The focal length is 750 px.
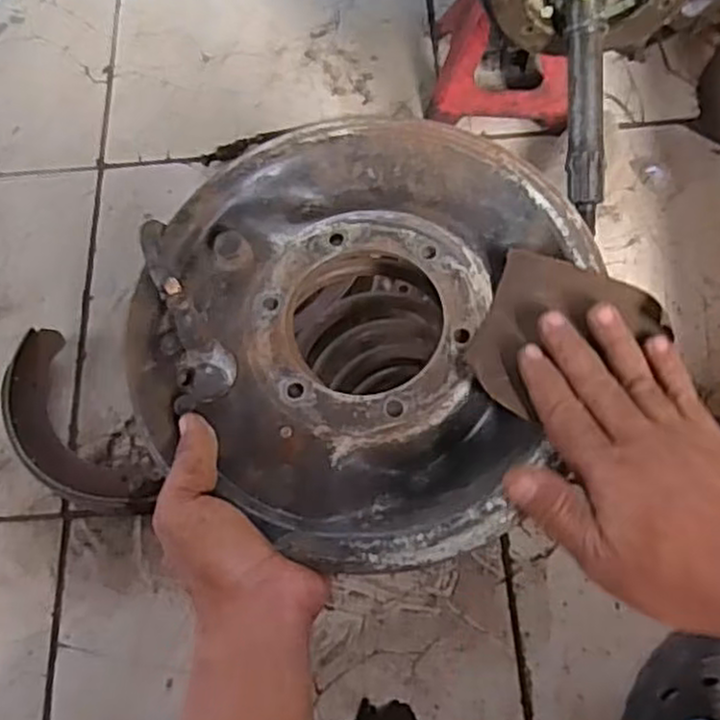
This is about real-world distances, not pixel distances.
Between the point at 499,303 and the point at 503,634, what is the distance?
1.186 feet

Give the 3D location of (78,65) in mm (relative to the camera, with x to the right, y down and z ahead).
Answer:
(-348, -364, 913)

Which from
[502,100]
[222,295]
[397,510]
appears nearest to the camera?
[397,510]

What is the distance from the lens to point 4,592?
0.690 meters

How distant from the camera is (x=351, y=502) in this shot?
407 mm

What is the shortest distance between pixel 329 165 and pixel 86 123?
0.539m

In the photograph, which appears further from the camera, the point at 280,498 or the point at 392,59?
the point at 392,59

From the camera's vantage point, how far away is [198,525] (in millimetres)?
361

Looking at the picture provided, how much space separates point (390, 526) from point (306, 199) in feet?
0.717

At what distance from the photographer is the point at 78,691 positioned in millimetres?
653

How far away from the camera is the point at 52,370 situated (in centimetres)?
75.3

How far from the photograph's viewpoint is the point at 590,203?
56.8 cm

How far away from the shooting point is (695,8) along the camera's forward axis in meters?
0.575

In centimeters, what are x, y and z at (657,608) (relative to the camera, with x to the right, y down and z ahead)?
(12.8, 10.6, 32.5)

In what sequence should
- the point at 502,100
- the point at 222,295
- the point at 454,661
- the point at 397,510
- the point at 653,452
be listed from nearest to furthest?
the point at 653,452 → the point at 397,510 → the point at 222,295 → the point at 454,661 → the point at 502,100

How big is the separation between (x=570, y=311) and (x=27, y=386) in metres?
0.550

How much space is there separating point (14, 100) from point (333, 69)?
39.0 centimetres

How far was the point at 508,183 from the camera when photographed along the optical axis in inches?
17.55

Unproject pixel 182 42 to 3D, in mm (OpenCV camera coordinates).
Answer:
(-223, -397, 926)

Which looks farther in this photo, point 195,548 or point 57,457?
point 57,457

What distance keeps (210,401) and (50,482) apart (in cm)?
36.4

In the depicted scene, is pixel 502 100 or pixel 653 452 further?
pixel 502 100

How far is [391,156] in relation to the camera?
47.2 centimetres
